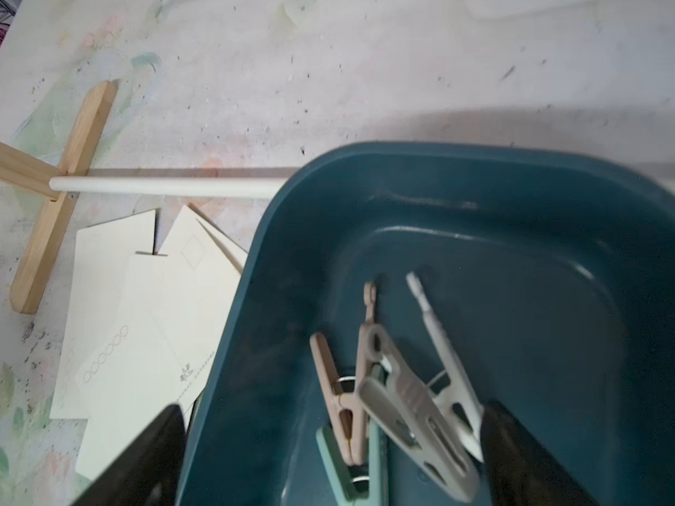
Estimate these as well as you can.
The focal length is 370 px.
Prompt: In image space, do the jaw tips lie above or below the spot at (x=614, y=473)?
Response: above

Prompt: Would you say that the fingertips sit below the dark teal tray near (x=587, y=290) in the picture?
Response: yes

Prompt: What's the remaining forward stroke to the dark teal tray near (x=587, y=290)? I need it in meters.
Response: 0.068

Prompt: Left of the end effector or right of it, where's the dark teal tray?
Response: right

